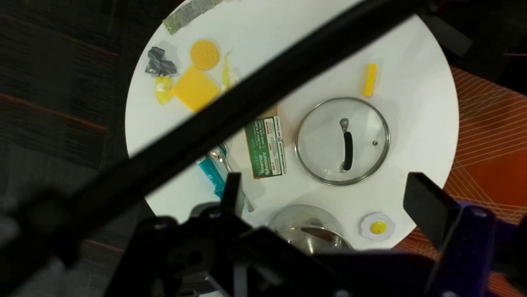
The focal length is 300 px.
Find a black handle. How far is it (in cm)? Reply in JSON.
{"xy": [348, 139], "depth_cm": 48.6}
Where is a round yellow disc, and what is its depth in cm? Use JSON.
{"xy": [204, 50], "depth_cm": 50.3}
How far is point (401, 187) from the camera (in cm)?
57.8
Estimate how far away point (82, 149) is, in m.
1.359
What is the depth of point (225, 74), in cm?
51.9
